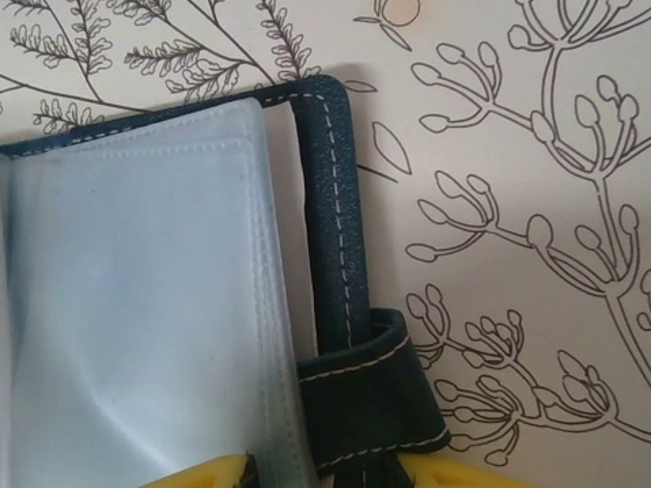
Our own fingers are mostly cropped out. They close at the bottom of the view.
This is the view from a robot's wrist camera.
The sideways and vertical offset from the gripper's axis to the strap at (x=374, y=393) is 0.8 centimeters right and 1.8 centimeters up.
